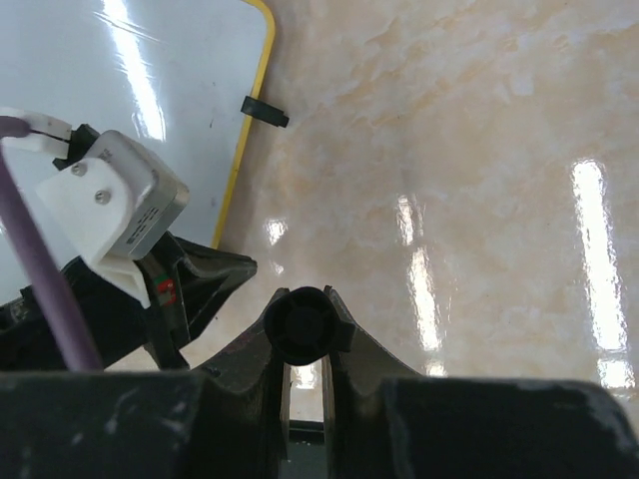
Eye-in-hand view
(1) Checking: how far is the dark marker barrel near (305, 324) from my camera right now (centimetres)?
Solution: 9.1
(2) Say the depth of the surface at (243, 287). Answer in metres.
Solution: 0.364
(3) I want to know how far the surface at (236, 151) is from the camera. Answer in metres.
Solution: 0.315
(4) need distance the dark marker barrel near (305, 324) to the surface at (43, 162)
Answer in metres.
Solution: 0.304
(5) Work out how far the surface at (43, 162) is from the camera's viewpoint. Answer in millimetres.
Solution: 297
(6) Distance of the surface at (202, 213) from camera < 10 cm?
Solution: no
